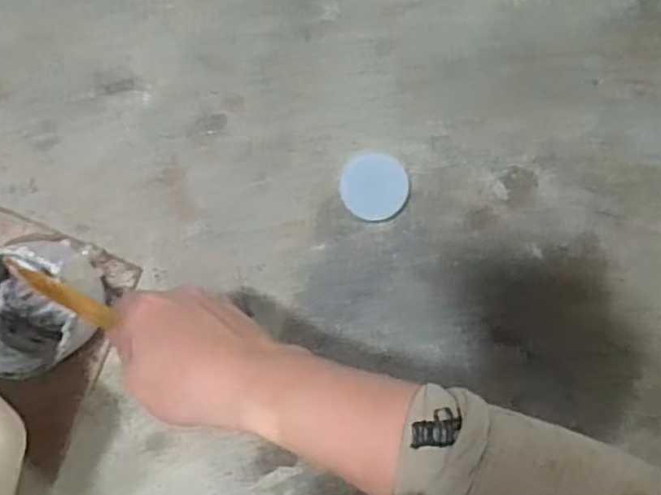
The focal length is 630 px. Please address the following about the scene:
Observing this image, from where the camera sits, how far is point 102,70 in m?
0.44

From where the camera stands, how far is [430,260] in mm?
453

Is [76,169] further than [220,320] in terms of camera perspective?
Yes

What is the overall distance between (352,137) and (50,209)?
0.714ft

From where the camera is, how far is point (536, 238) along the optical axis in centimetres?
45.1

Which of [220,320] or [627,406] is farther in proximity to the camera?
[627,406]

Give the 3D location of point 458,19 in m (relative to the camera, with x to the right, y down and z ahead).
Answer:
(0.088, -0.157, 0.433)

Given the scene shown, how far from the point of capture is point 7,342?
0.45 m

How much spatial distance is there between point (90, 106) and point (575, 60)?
13.29 inches

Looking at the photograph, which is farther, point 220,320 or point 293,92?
point 293,92

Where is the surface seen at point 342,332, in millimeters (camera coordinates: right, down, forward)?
(9, 62, 459)

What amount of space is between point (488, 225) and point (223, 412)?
0.24 meters

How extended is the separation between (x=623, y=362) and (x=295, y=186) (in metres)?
0.27

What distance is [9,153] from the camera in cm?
45.1

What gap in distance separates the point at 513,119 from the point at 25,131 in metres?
0.34

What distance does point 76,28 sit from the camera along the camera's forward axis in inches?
17.22

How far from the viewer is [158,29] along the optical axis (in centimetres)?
43.8

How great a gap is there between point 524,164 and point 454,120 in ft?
0.19

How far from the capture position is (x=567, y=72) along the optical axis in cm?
43.6

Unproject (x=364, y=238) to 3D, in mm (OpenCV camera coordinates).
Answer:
(24, -6, 452)

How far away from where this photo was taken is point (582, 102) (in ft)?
1.44
